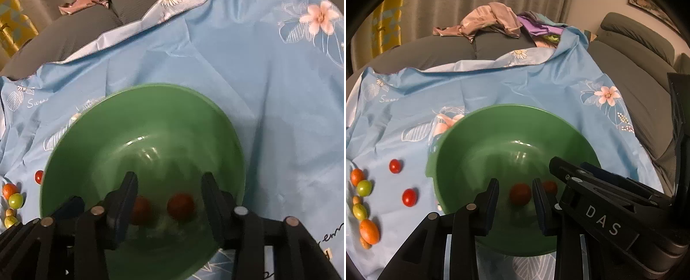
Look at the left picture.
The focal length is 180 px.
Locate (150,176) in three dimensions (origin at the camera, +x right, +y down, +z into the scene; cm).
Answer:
(-2.6, 4.4, 21.3)

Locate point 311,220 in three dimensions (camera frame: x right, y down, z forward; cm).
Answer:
(14.6, 8.7, 12.8)

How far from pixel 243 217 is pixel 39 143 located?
38.1 centimetres

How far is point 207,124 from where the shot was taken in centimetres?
16.9

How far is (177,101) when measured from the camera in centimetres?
18.4

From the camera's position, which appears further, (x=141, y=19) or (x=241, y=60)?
(x=141, y=19)

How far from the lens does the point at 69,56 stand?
1.398 feet

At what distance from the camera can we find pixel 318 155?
16.2 centimetres

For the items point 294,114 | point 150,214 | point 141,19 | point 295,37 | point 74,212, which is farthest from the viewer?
point 141,19

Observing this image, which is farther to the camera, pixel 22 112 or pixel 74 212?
pixel 22 112

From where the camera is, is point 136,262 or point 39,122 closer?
point 136,262

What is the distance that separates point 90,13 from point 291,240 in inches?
24.73

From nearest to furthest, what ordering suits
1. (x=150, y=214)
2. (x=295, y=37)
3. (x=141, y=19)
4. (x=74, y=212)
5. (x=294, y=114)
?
(x=74, y=212) → (x=150, y=214) → (x=294, y=114) → (x=295, y=37) → (x=141, y=19)

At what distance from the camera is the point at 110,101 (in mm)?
200

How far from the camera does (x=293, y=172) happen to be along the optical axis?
6.43 inches

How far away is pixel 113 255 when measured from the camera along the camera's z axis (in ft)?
0.488

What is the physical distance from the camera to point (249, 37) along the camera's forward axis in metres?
0.330

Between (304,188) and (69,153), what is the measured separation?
280 millimetres

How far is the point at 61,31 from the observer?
0.403m

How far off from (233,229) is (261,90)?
0.755ft

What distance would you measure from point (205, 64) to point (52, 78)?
0.452 m

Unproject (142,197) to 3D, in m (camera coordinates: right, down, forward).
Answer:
(-0.030, 0.059, 0.174)

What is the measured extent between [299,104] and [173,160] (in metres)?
0.199
